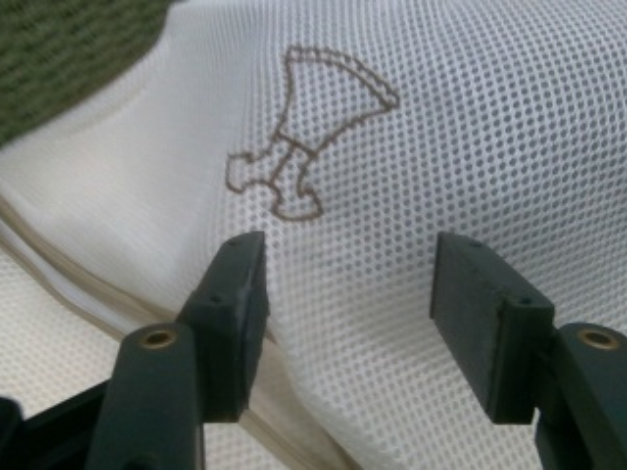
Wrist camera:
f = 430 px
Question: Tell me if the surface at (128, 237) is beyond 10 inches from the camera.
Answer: no

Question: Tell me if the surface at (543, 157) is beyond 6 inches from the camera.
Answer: no

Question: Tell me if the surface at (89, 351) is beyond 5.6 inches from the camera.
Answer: yes

